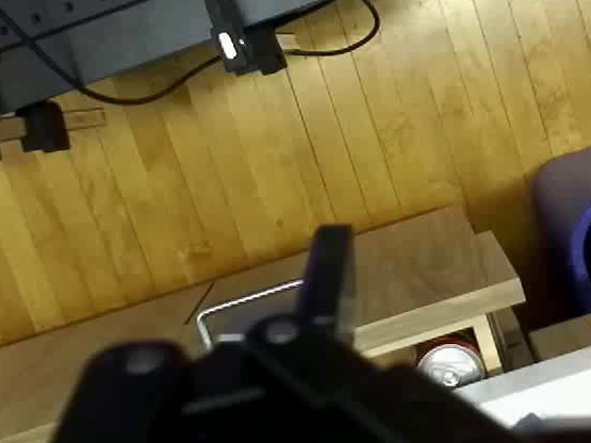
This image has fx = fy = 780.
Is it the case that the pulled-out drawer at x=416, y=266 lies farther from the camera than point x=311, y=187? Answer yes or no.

No.

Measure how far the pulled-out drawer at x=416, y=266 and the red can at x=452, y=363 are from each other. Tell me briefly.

That's roughly 10.6 cm.

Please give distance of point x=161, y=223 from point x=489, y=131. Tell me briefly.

That's roughly 60.6 cm.

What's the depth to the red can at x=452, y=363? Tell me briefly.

Maybe 63.4 cm.

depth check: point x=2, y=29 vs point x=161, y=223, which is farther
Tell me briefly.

Point x=161, y=223 is more distant.

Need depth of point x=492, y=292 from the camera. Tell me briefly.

About 61.8 cm from the camera.

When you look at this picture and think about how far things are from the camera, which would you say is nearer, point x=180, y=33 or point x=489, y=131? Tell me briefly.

Point x=180, y=33 is the nearer one.

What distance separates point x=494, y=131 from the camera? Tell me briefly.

Around 134.8 cm.

